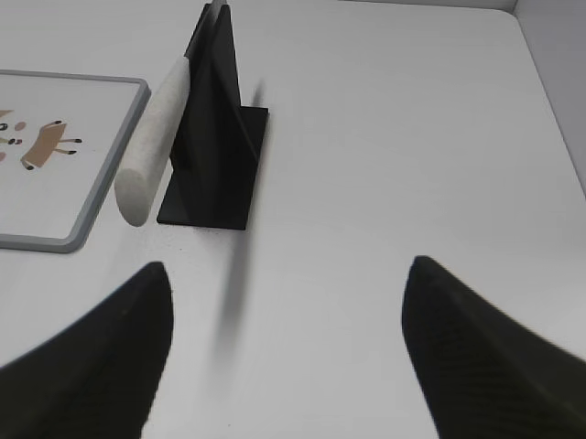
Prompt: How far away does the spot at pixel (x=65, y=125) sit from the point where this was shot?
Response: 45.7 centimeters

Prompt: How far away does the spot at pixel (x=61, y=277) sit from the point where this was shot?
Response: 36.0 centimeters

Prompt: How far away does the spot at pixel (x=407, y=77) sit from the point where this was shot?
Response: 51.7 centimeters

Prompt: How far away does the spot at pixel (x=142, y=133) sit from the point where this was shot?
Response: 25.1 centimeters

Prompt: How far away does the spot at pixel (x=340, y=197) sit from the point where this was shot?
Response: 41.2 centimeters

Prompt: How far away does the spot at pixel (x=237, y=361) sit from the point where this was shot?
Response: 32.1 centimeters

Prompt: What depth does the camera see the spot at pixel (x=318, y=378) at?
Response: 31.6 centimeters

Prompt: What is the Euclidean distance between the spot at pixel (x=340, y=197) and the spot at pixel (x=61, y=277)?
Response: 24.2 centimeters

